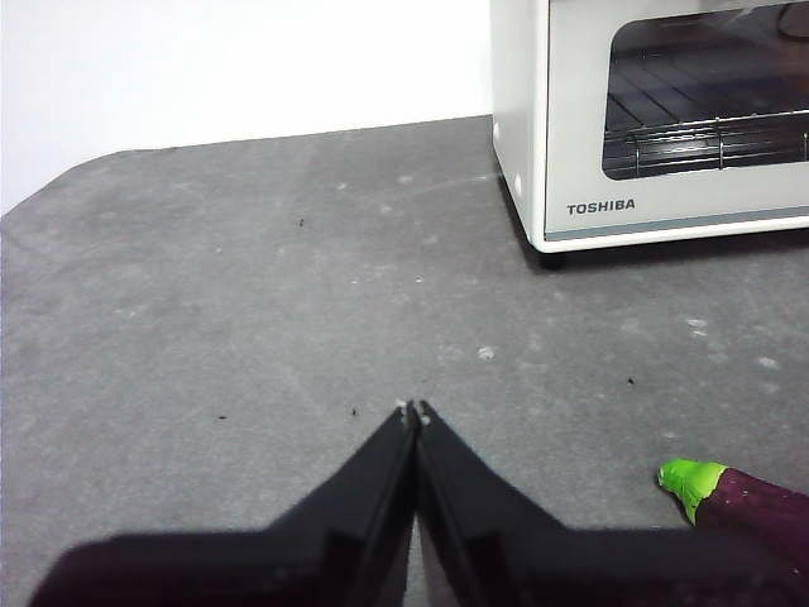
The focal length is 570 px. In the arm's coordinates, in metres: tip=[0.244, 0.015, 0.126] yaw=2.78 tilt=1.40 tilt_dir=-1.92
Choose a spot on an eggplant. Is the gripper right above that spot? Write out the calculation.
Eggplant: at (745, 505)
Spot straight below the gripper: below the image
Offset right in the image ~ 0.111 m
Offset up in the image ~ 0.052 m
Image right, in the arm's axes = (cos(yaw), sin(yaw)) = (cos(2.78), sin(2.78)) = (-0.935, 0.354)
Image up, in the arm's axes = (-sin(yaw), cos(yaw)) = (-0.354, -0.935)
Move = offset right * image right + offset up * image up = 0.111 * (-0.935, 0.354) + 0.052 * (-0.354, -0.935) = (-0.122, -0.009) m
Goal = tip + move = (0.244, 0.015) + (-0.122, -0.009) = (0.122, 0.006) m
Distance to move = sqrt((-0.122)**2 + (-0.009)**2) = 0.122 m
Lined up (within 0.02 m)? 0.122 >= 0.02, so no
